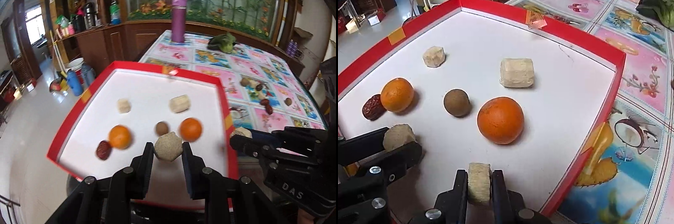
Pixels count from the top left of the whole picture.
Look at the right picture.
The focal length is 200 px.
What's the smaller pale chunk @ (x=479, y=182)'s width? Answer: The true width of the smaller pale chunk @ (x=479, y=182) is 1.2 cm.
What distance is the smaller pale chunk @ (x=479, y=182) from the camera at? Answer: The distance from the camera to the smaller pale chunk @ (x=479, y=182) is 10.7 cm.
